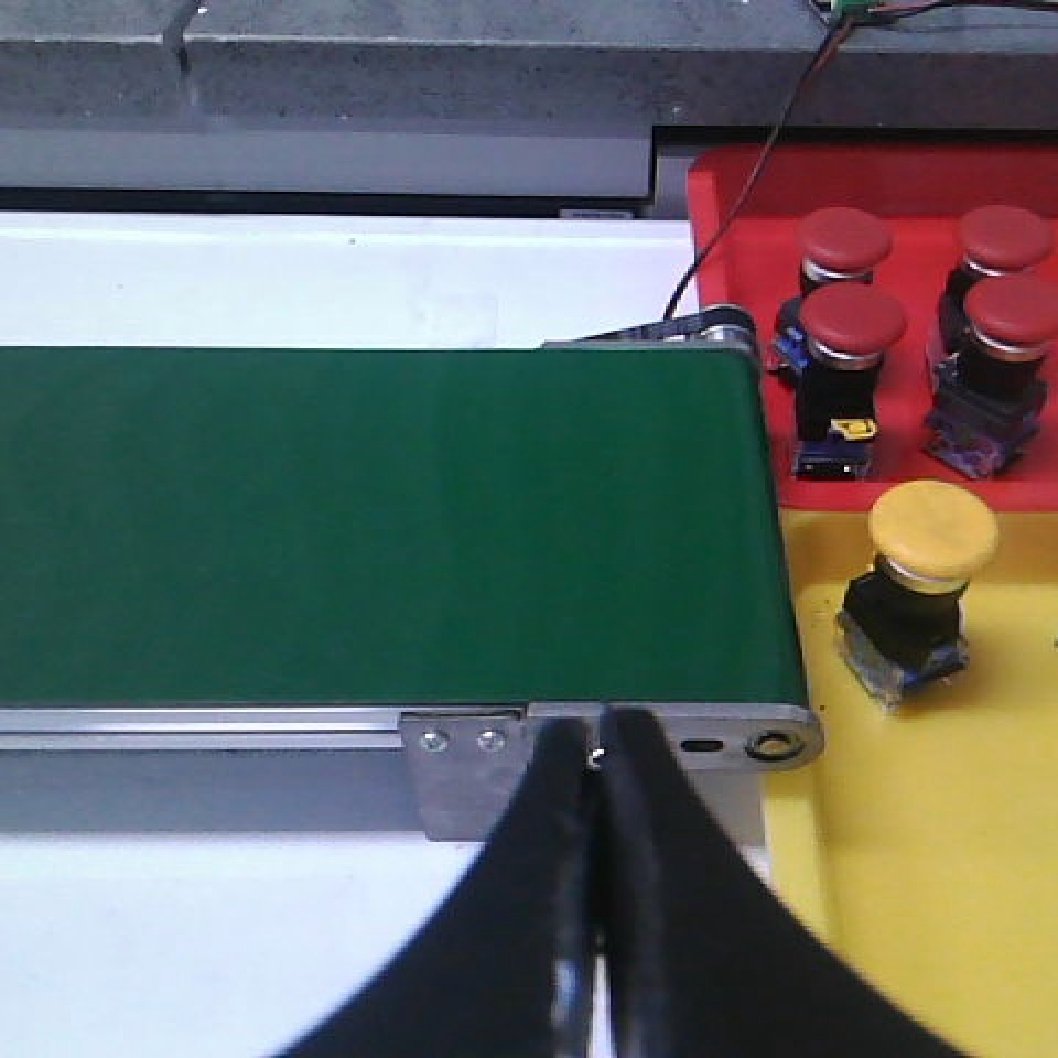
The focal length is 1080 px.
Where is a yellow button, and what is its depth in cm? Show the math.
Position in the image: (931, 527)
Edges: (868, 525), (998, 534)
Apparent span = sqrt((998 - 868)^2 + (534 - 525)^2) = 130 px
Real span ≈ 3.7 cm
Depth = focal length * real span / apparent span = 1080 * 3.7 / 130 = 30.7 cm
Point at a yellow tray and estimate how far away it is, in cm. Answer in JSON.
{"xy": [1056, 860], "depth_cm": 33.2}
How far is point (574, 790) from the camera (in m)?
0.094
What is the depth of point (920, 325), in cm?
51.0
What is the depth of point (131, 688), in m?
0.294
